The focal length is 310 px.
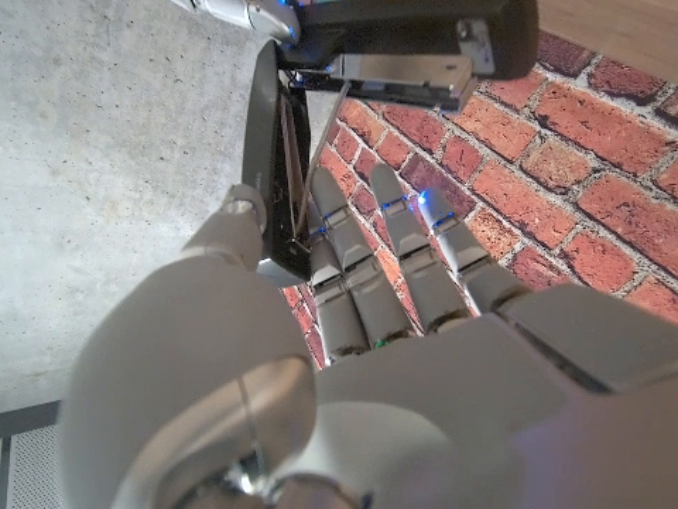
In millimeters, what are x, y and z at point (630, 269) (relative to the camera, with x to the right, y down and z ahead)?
(403, 19, 434)

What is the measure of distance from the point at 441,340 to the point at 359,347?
51 millimetres

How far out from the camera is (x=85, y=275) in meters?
0.88

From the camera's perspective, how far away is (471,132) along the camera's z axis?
608 millimetres

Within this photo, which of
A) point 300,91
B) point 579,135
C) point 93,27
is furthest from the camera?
point 93,27

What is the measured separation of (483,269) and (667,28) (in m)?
0.41

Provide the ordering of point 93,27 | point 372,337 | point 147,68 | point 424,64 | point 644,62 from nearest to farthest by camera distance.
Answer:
1. point 372,337
2. point 424,64
3. point 644,62
4. point 93,27
5. point 147,68

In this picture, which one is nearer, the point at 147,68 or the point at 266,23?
the point at 266,23

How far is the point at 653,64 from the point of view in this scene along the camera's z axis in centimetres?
39.8

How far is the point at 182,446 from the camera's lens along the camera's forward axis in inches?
1.70

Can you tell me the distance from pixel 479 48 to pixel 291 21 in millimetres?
107

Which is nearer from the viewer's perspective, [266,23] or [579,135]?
[266,23]

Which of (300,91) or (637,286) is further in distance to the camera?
(637,286)

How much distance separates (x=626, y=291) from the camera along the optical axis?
17.15 inches

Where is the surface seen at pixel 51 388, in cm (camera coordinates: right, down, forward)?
(-100.4, 43.0, 108.9)

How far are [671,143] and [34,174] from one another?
1.12 meters

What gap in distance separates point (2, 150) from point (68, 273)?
336 mm

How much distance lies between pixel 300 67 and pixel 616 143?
49.4 cm

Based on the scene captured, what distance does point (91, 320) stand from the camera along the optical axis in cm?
99.0

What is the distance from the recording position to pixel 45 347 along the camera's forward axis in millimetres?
968

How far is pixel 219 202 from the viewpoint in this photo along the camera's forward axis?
0.94 metres

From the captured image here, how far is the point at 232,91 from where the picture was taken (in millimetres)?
766

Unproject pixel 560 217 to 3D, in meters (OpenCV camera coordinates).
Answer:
(0.349, -0.054, 0.498)
